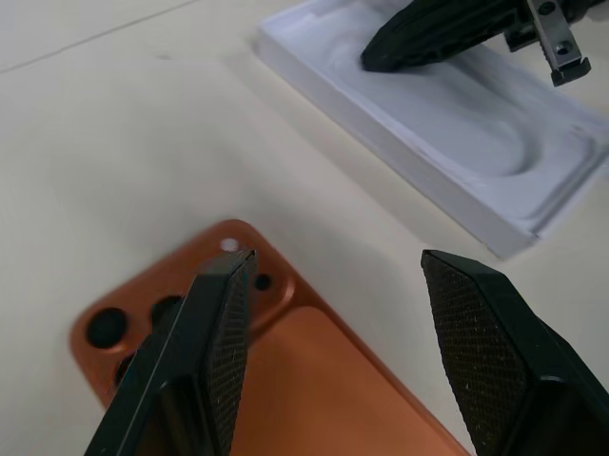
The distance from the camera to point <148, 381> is 2.3 inches.
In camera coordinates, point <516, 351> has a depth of 2.4 inches.
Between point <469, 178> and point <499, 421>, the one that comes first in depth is point <499, 421>.
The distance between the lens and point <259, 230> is 6.7 inches.
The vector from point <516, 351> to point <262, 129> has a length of 6.7 inches.
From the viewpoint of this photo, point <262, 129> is 8.0 inches away.
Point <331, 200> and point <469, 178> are 2.9 inches apart.
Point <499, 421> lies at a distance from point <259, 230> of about 4.8 inches.
